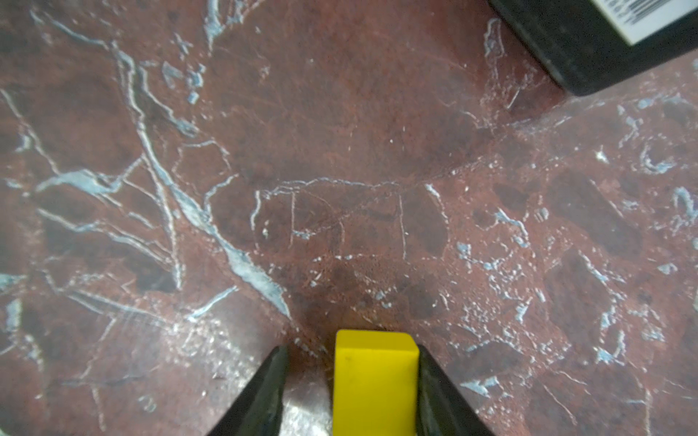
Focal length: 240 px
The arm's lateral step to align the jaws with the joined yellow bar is 9 mm to the right.
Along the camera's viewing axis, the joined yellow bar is 83 mm out.
